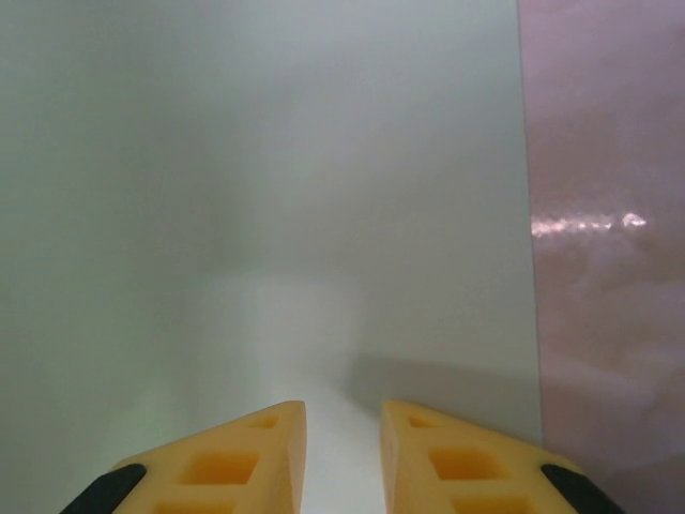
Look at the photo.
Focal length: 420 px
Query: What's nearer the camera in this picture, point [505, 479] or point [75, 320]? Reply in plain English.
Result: Point [505, 479] is nearer the lens.
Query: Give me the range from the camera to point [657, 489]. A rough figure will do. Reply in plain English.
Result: That's 65mm.
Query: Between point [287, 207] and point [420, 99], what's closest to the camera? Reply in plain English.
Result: Point [420, 99] is closer.
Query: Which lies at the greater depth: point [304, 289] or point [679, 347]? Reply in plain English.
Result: Point [304, 289] sits farther back.
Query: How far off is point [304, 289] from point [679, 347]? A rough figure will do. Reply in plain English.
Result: Around 77mm.
